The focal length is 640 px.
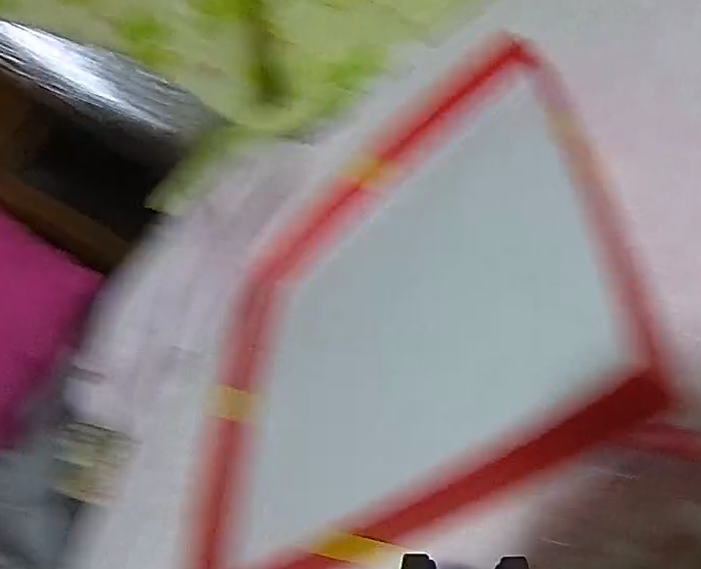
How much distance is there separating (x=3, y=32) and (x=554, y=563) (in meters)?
1.270

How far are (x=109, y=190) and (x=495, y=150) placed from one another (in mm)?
999

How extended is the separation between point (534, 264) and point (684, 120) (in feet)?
0.312

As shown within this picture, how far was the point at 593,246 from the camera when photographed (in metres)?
0.239

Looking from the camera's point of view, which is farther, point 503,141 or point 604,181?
point 503,141

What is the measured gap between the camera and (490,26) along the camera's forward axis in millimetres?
505

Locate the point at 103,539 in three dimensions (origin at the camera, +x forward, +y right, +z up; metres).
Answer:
(0.669, -0.302, -0.284)

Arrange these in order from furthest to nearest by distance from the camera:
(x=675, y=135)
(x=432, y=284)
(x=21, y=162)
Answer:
1. (x=21, y=162)
2. (x=432, y=284)
3. (x=675, y=135)

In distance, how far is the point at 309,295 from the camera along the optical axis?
0.448 metres

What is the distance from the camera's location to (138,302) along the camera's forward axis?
0.809 meters

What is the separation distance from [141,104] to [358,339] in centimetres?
96.3

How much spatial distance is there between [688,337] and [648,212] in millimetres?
67

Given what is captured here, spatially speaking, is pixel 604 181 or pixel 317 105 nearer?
pixel 604 181

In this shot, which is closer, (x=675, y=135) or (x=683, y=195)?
(x=683, y=195)

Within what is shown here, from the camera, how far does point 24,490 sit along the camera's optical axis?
2.738ft

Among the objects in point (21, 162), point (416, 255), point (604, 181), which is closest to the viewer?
point (604, 181)

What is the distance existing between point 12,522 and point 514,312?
2.984 ft

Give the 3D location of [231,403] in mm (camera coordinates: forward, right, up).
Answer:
(406, -79, -75)

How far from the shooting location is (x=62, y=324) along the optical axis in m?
0.950

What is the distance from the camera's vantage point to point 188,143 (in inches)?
46.61

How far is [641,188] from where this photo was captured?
0.244 metres

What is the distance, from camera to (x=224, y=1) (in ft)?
2.821

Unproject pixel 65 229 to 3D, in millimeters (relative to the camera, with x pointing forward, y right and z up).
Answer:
(1064, -513, 116)
